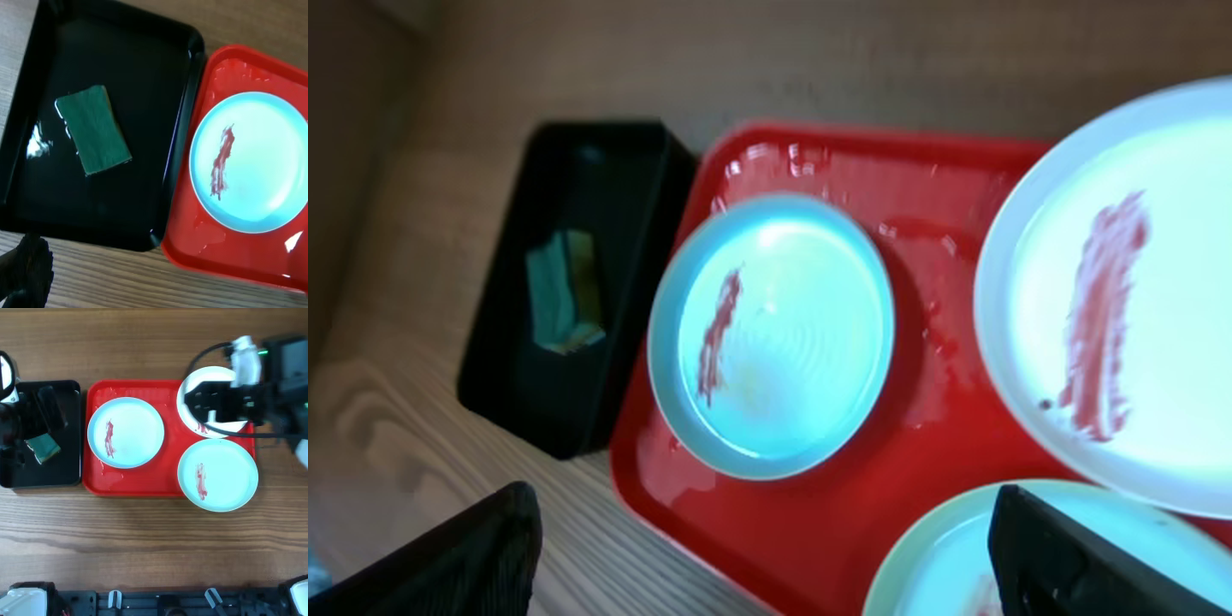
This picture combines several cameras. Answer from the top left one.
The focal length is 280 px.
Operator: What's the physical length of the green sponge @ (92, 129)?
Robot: 0.090 metres.
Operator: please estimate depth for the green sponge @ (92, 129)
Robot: 0.309 metres.
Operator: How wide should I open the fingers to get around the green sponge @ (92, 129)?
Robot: 0.050 metres.
